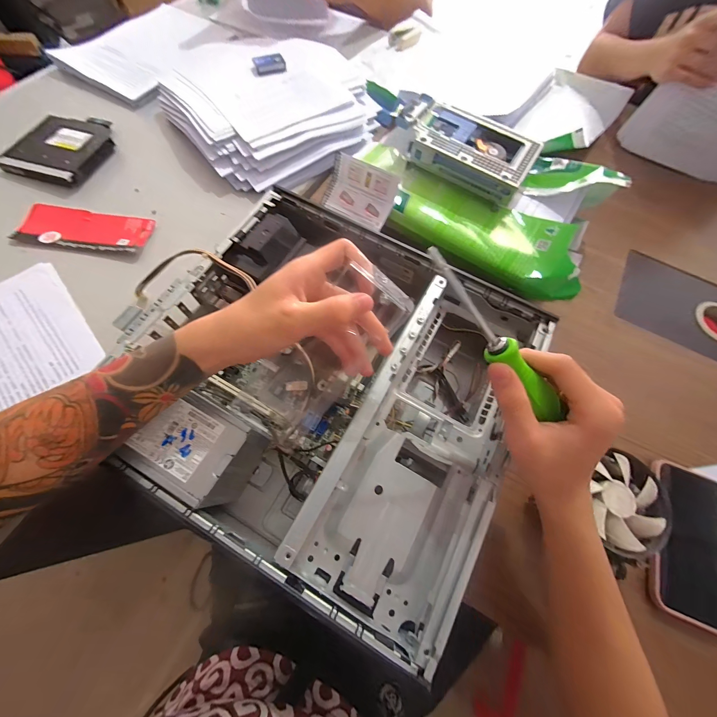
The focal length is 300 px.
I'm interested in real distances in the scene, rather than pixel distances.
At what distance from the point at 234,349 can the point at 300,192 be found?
40.0 centimetres

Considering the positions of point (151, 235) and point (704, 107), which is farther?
point (704, 107)

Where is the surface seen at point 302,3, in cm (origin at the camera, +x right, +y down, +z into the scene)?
(-12.9, -81.9, 69.5)

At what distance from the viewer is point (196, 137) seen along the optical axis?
48.3 centimetres

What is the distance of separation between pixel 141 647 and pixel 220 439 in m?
1.19

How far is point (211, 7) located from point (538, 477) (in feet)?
4.05

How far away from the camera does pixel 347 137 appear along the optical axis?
1.719ft

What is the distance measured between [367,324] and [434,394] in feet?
0.58

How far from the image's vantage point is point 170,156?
525 millimetres

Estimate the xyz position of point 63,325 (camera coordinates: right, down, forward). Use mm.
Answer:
(-379, -42, 387)

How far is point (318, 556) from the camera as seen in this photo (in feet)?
0.85

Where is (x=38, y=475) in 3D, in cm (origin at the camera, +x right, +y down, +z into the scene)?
(-21.9, 8.0, 20.6)

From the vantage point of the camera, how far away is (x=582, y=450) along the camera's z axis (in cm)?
20.7

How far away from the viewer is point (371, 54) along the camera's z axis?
68.8 centimetres

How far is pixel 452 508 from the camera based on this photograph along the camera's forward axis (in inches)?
11.05

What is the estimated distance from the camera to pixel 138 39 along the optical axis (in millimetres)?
624

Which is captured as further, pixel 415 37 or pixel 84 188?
pixel 415 37

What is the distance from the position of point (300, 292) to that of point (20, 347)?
0.41m

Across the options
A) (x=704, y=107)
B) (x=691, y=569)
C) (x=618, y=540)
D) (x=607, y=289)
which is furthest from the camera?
(x=704, y=107)

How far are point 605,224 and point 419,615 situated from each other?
2.795 feet

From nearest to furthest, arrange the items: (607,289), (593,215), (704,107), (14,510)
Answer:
(14,510) → (607,289) → (704,107) → (593,215)

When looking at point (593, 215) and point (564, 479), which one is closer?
point (564, 479)

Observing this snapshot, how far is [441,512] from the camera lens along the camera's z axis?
27.7cm
